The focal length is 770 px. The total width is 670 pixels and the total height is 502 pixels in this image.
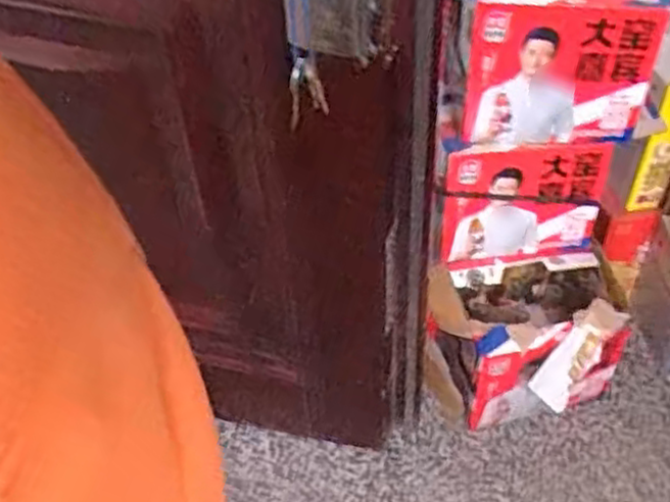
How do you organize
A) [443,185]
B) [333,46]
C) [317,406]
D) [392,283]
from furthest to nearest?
[317,406], [443,185], [392,283], [333,46]

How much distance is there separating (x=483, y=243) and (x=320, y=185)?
0.419 metres

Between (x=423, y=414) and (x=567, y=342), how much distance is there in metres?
0.322

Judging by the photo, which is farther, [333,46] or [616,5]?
[616,5]

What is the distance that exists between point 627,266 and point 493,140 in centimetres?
45.6

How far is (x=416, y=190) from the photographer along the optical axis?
1.057 metres

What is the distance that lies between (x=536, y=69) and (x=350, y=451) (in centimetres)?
72.5

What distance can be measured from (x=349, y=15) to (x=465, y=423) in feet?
2.755

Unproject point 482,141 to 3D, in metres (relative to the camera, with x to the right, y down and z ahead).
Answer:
(0.229, -0.169, 1.172)

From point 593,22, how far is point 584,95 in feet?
0.387

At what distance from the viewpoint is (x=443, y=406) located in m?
1.371

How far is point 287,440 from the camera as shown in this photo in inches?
54.22

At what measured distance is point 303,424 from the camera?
1.376 m

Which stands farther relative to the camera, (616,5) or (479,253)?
(479,253)

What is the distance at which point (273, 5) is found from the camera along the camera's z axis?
807 mm

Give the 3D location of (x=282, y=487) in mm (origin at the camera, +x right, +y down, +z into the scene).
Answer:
(-83, 401, 1327)

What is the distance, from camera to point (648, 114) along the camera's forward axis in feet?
4.021

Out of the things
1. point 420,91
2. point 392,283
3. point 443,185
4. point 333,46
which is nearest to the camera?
point 333,46

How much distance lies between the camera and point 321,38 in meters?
0.796

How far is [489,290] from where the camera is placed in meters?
1.355

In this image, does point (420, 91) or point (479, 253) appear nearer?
point (420, 91)

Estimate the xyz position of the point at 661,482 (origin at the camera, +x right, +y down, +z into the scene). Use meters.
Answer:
(0.576, 0.412, 1.265)

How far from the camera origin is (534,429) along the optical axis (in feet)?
4.460
